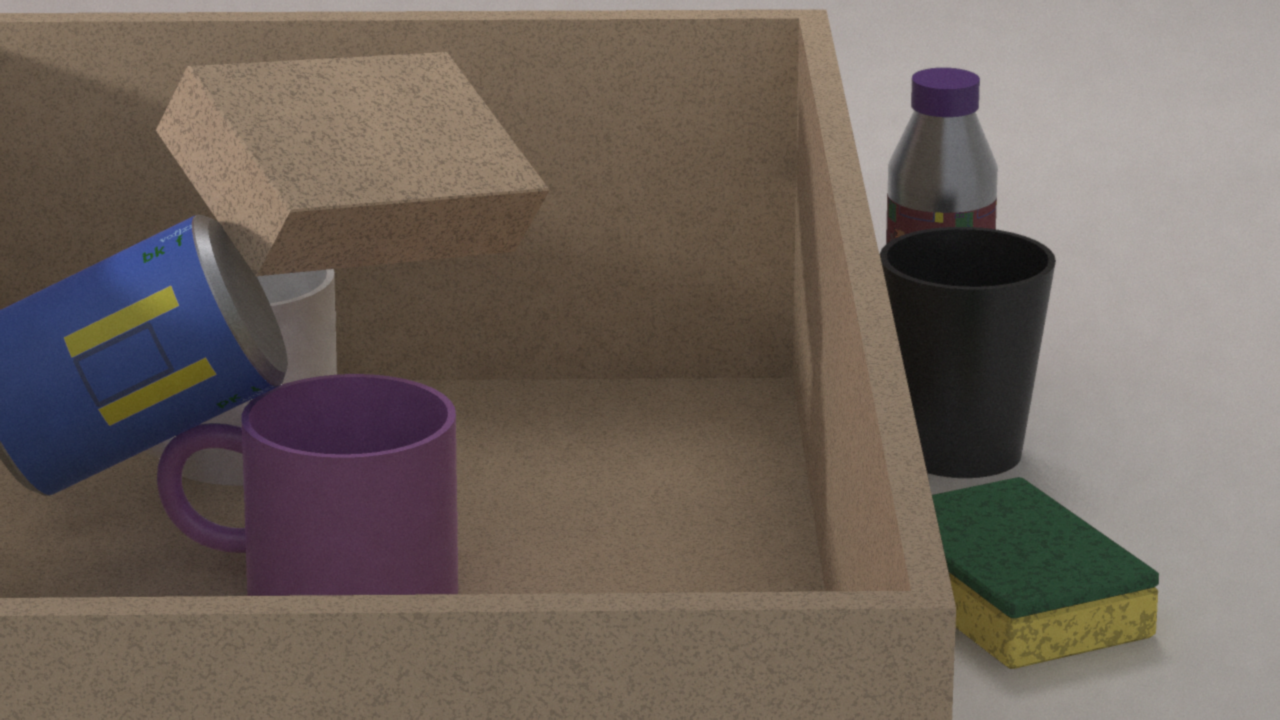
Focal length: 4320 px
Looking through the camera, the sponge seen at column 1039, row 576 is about 1.67 meters away.
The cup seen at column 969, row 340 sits 1.79 meters from the camera.
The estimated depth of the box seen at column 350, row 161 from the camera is 1.71 meters.
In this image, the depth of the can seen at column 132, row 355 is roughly 1.65 meters.
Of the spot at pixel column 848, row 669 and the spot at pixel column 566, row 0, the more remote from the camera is the spot at pixel column 566, row 0.
